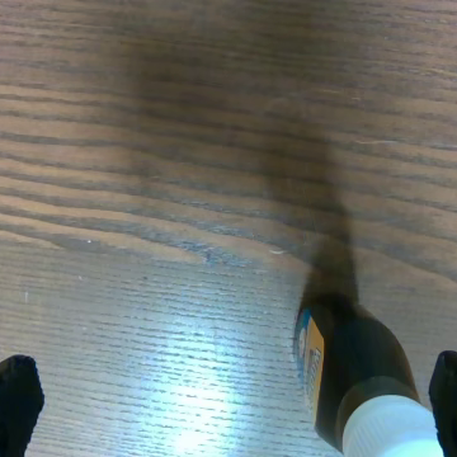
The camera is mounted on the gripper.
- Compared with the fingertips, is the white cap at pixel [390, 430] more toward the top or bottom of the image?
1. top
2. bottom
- 2.
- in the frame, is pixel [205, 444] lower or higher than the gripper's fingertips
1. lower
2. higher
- 1.
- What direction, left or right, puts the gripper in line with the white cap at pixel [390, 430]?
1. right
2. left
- 1.
